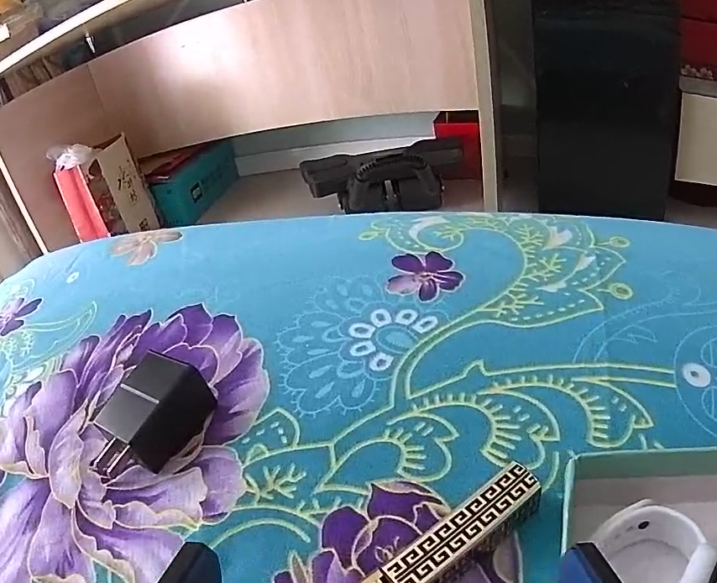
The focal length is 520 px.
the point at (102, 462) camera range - 0.23 m
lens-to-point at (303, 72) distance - 1.32 m
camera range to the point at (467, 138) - 1.30 m
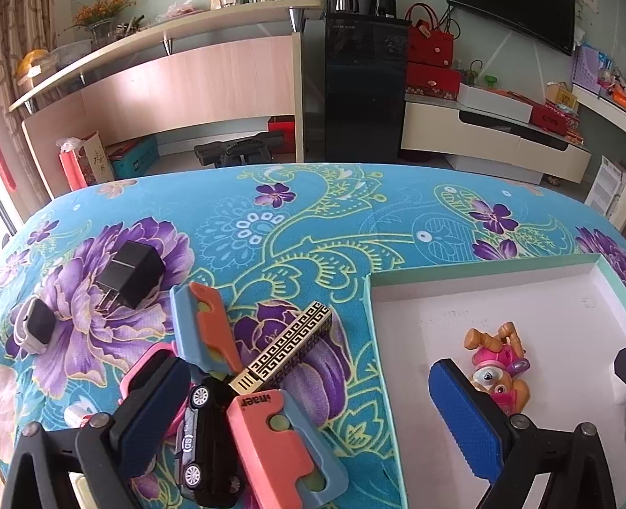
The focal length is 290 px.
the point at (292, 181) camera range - 0.32 m
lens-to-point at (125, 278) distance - 0.19 m
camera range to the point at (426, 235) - 0.26 m
